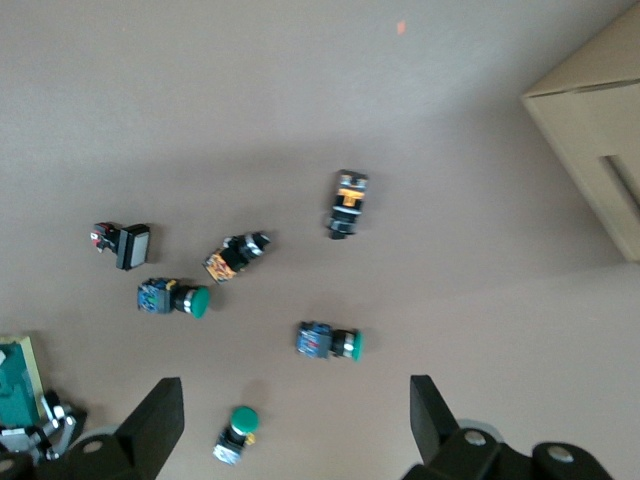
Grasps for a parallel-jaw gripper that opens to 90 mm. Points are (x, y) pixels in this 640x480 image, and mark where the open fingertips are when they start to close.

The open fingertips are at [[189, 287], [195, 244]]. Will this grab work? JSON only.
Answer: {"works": false, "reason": "finger_hits_object"}

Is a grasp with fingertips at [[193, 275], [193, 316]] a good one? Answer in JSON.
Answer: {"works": true}

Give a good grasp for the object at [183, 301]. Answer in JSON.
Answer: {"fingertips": [[176, 272], [177, 313]]}

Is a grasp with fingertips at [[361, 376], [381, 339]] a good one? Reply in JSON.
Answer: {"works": false, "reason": "misses"}

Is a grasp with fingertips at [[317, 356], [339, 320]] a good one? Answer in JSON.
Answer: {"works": true}

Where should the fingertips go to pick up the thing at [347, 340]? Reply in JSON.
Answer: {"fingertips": [[293, 336], [364, 346]]}

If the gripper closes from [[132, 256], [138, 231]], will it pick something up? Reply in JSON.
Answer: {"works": false, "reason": "too_narrow"}

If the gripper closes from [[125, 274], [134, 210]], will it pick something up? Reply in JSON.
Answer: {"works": true}

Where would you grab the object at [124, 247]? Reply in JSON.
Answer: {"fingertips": [[124, 275], [136, 208]]}

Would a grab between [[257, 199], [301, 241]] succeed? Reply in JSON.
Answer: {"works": false, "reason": "misses"}

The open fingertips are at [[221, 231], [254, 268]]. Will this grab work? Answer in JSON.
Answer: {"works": true}

